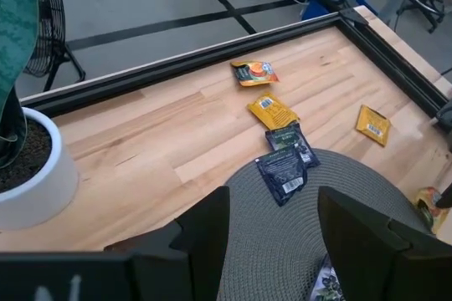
1. After a quarter turn clockwise of the image, which of the green plant seen at x=9, y=16 or the dark sachet seen at x=280, y=165 lies closer to the right edge?
the green plant
2. A tray lid slides in from the camera's right side. Which is hidden last: the green plant seen at x=9, y=16 or the dark sachet seen at x=280, y=165?
the green plant
3. Hit the white pot seen at x=18, y=208 sideways toward the farthest side edge of the frame. Which way is that, left or right?
right
4. To push the green plant seen at x=9, y=16 off the nearer of the photo's left and right edges, which side of it do I poke, left or right?
right
